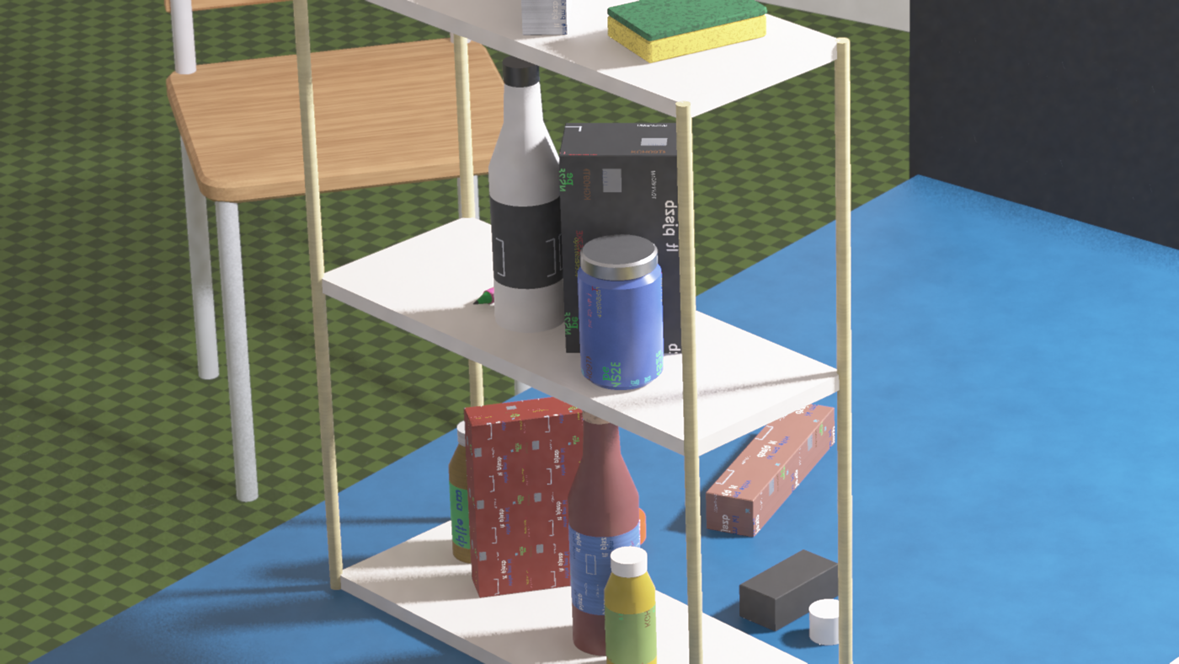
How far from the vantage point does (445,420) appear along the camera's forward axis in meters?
5.979

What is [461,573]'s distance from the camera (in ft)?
12.688

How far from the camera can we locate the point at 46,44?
7.283 m

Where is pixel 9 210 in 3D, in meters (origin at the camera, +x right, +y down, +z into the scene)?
(-0.884, -0.186, 6.668)

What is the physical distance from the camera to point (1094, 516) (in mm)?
3956

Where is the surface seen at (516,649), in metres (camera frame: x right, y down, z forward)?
(-0.062, 0.271, 3.742)

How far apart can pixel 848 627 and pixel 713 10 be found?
55.8 cm

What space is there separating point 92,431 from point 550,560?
7.400ft

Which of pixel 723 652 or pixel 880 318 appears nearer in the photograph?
pixel 723 652

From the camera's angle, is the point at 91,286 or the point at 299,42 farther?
the point at 91,286

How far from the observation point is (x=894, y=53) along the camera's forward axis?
7132 mm

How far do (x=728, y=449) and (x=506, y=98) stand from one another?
2.101 feet

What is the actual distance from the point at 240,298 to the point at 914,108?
1313mm

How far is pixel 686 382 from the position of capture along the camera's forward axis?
3416 millimetres

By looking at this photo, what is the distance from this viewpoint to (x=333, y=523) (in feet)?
12.621

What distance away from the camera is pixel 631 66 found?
338.9 cm
